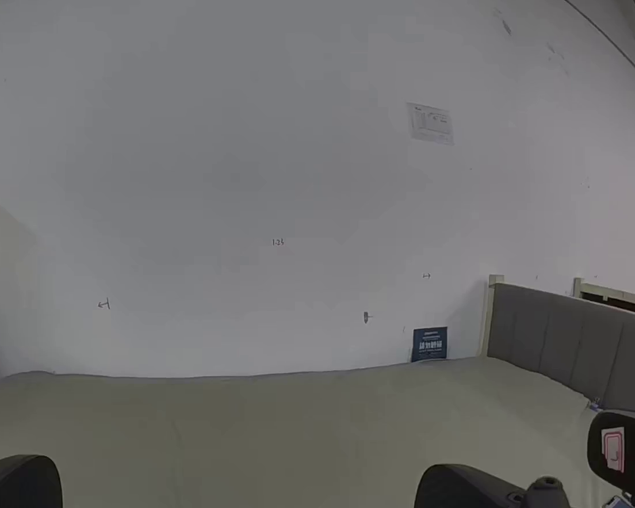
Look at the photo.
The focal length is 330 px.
### What distance is point column 321, row 453 from the camera at? (Unit: centimeters) Use a full sentence.
Point column 321, row 453 sits 61.4cm from the camera.

### Now find how far point column 123, row 348 is from point column 238, row 378. (Unit: centimeters) Use a full sentence.
In the real scene, point column 238, row 378 and point column 123, row 348 are separated by 44.3cm, point to point.

### At what distance from the camera does point column 117, row 154 appear? (Unit: centimeters) Use a full sentence.
The distance between the camera and point column 117, row 154 comes out to 99.8cm.

